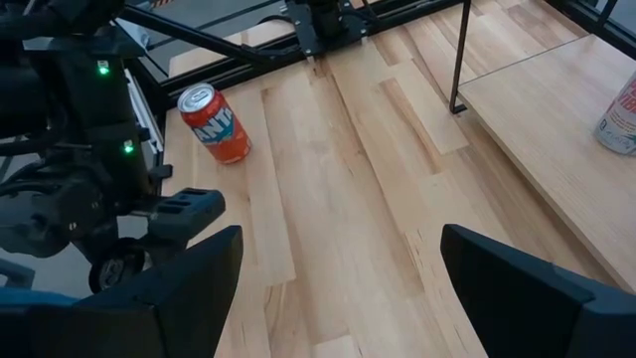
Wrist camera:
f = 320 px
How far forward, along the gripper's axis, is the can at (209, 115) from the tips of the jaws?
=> Close to 13.5 inches.
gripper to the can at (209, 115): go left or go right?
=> Left, that's it.
